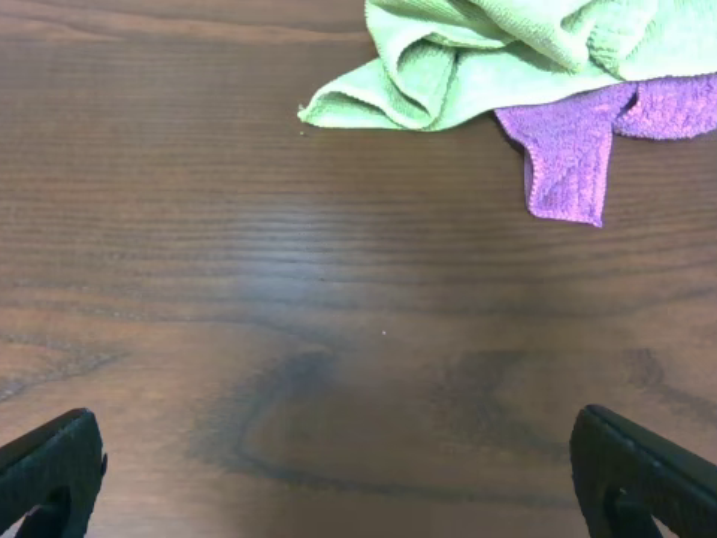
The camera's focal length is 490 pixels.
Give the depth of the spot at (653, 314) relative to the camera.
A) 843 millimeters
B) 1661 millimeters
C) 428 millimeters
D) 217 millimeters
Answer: D)
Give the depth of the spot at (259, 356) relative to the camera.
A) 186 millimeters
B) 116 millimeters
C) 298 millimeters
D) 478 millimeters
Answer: A)
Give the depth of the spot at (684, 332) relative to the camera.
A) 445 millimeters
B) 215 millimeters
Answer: B)
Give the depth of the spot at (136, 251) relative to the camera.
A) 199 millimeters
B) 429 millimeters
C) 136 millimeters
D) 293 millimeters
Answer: A)
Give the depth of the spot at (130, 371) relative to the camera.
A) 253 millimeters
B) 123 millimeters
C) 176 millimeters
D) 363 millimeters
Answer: C)
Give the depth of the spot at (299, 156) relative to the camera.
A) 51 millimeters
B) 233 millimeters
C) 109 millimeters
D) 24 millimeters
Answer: B)
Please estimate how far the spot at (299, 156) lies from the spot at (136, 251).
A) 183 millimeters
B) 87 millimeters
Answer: B)
